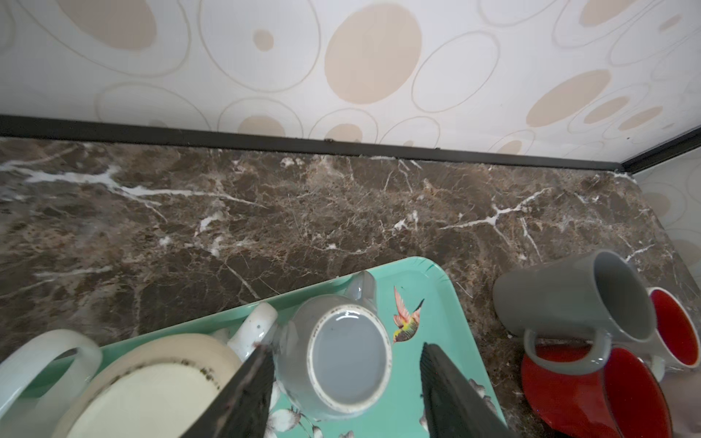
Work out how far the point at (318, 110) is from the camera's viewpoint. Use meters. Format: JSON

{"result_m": 0.306}

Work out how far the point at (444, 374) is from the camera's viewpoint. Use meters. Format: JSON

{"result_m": 0.074}

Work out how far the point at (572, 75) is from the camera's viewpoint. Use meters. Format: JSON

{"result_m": 0.335}

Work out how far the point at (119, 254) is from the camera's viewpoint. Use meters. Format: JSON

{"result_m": 0.211}

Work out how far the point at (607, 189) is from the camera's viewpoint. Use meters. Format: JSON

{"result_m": 0.513}

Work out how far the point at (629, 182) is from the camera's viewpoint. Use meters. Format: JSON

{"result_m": 0.555}

